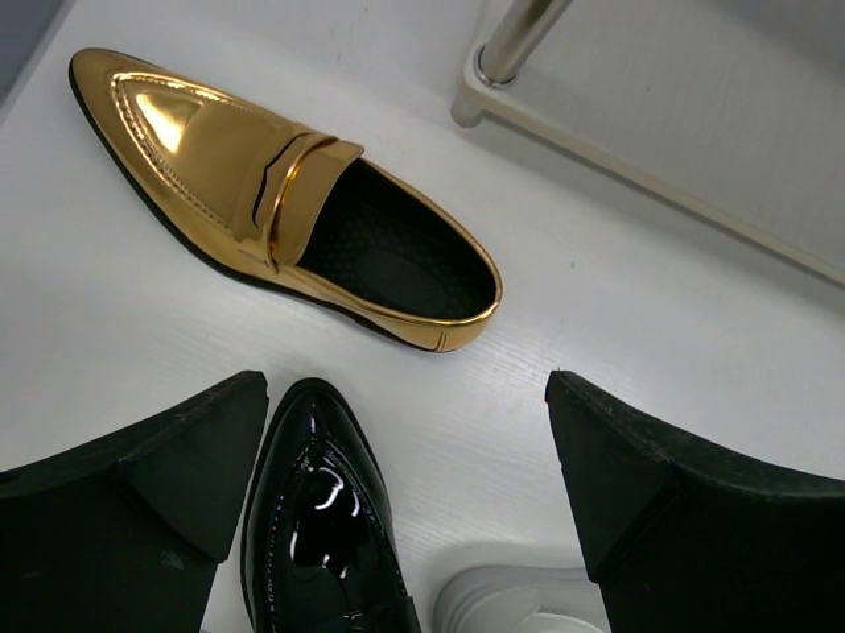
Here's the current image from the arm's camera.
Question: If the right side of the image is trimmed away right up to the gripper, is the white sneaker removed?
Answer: yes

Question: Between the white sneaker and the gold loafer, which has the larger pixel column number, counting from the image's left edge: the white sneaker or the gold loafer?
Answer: the white sneaker

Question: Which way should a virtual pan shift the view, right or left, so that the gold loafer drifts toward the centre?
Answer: left

